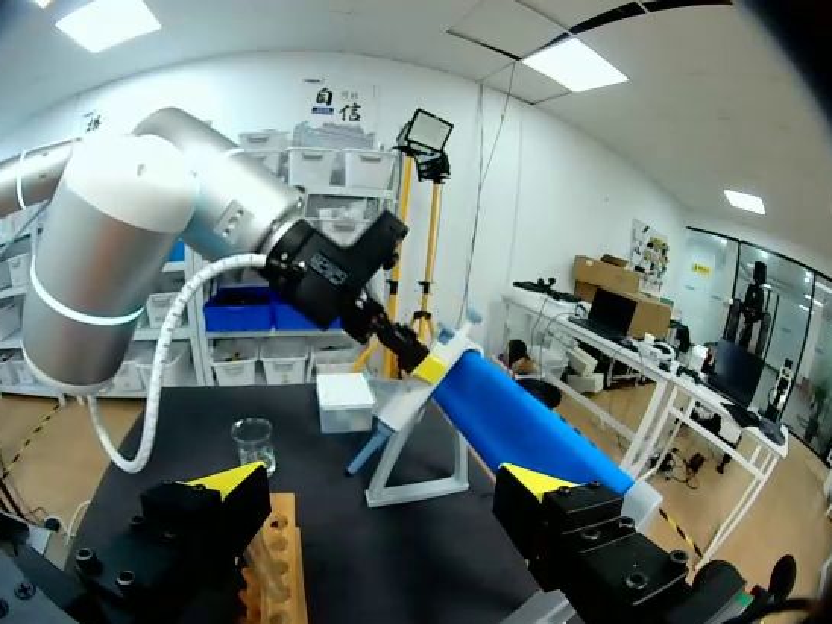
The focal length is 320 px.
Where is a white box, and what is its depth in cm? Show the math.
Location: (345, 398)
Edges: (319, 405), (373, 400)
Size in pixels = √((373 - 319)² + (405 - 400)²) = 54 px
Real size ≈ 10.3 cm
Distance from the camera = focal length × real size / size in pixels = 320 × 10.3 / 54 = 61.0 cm
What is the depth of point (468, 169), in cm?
222.3
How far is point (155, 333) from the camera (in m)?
1.66
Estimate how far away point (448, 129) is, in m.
1.46
